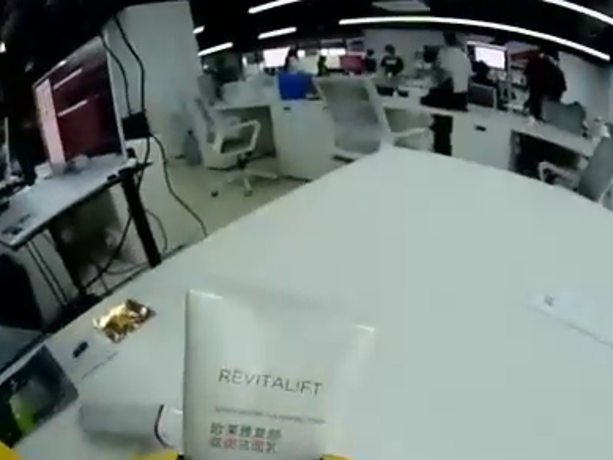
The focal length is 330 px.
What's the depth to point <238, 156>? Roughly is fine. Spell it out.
Two hundred ninety-eight centimetres.
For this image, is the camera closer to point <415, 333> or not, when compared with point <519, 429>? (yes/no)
No.
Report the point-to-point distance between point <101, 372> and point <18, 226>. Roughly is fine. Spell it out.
Thirty-one centimetres.
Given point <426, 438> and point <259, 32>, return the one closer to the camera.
Point <426, 438>.
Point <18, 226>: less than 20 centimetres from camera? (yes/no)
No.
